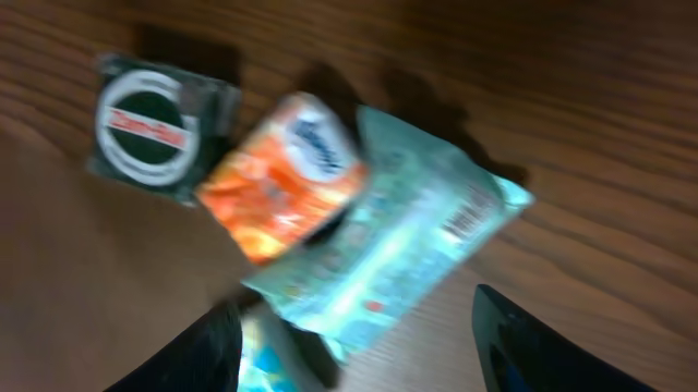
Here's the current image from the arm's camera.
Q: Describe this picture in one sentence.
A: A blurry view from above shows a few small packages lying close together on a wood-grain surface, with dark gripper fingers at the bottom edge.
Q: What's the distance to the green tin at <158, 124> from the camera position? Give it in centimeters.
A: 17.0 centimetres
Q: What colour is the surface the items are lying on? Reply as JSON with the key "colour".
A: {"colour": "brown"}
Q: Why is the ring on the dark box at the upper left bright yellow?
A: The ring on that box is white, not yellow.
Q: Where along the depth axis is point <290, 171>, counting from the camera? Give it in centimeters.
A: 15.7 centimetres
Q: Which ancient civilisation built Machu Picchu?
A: The Inca
